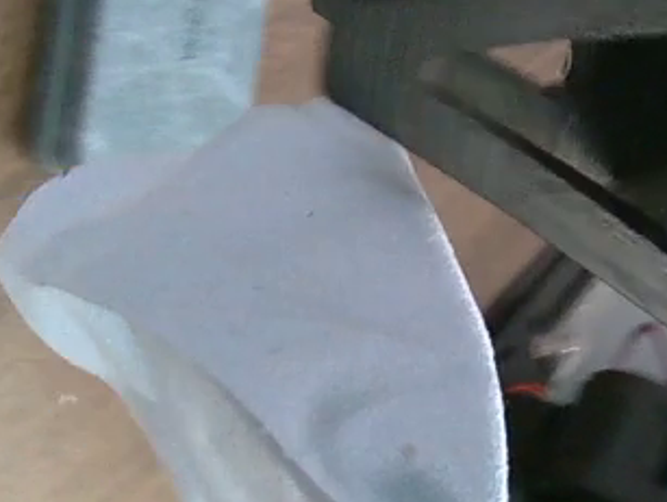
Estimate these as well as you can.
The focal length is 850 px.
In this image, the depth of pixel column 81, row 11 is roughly 11.6 inches.
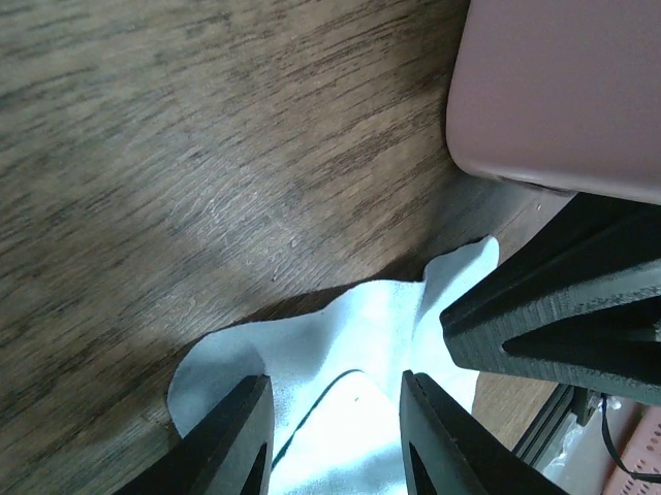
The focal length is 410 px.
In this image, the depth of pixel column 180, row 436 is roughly 3.4 inches.
